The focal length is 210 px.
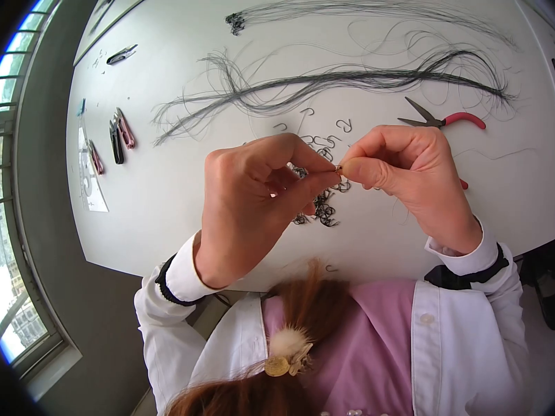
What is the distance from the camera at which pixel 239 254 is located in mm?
128

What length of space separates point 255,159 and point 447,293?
0.208 metres

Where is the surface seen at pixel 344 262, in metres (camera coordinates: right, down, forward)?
(0.080, 0.066, 0.244)

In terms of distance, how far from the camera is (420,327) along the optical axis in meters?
0.130

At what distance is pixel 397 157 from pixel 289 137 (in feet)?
0.316

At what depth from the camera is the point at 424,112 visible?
17.9 centimetres

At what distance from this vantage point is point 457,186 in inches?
4.22

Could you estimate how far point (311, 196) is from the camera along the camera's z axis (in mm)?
138

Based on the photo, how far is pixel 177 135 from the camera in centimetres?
25.6

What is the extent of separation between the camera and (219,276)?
13.5 cm

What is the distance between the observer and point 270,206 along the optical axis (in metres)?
0.130

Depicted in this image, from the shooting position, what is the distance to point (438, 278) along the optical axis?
0.187 metres

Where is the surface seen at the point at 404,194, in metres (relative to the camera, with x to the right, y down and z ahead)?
(0.083, -0.008, 0.123)

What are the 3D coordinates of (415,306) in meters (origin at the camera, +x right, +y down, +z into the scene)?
(0.127, 0.094, 0.154)

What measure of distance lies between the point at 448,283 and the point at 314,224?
0.179 m
